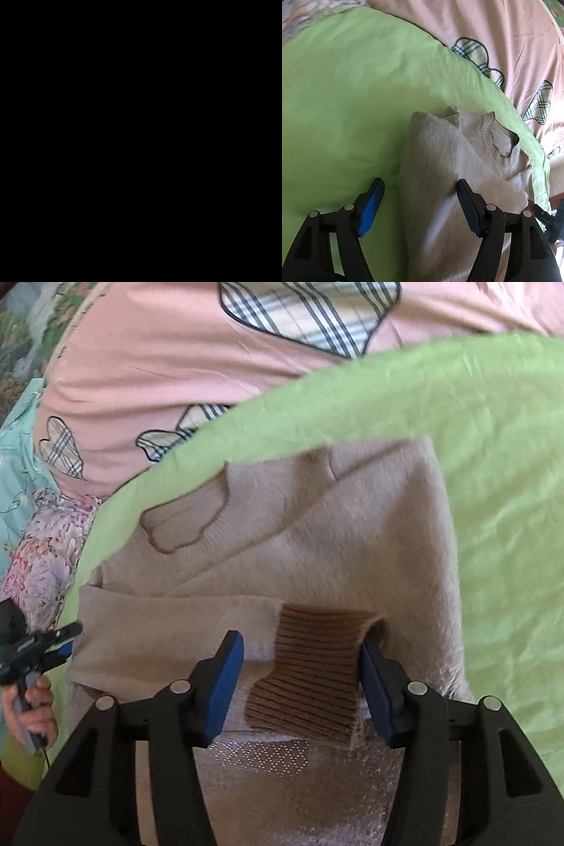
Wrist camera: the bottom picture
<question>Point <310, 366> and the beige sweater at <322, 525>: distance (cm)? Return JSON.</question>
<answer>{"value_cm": 23.3}</answer>
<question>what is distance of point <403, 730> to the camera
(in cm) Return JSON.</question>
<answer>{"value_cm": 6.1}</answer>
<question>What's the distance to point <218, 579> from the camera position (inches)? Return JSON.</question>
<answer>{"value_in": 8.3}</answer>
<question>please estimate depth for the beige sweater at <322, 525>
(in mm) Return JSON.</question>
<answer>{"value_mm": 176}</answer>
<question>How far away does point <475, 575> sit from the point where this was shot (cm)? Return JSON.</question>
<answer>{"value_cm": 11.3}</answer>
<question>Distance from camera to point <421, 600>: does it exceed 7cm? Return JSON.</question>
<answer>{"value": true}</answer>
